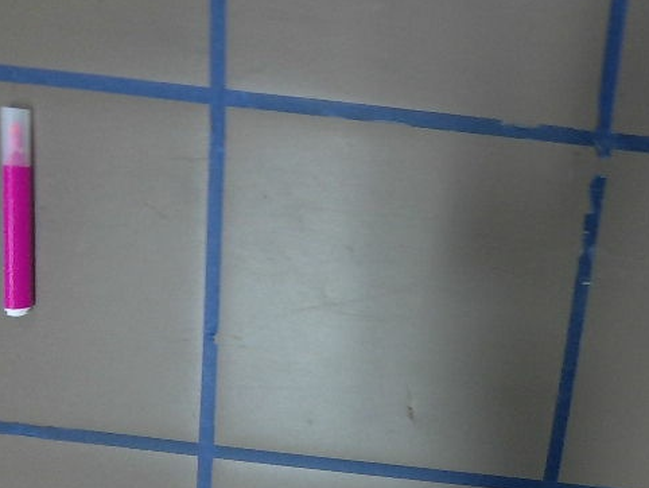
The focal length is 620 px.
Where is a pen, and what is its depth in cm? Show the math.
Location: (16, 209)
Endpoints: (16, 108), (19, 315)
Apparent size = √((19 - 16)² + (315 - 108)²) = 207 px
Physical size ≈ 12.7 cm
Depth = focal length × physical size / apparent size = 620 × 12.7 / 207 = 38.0 cm
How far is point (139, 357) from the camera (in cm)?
40.5
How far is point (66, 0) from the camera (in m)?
0.36
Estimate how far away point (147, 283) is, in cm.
39.4
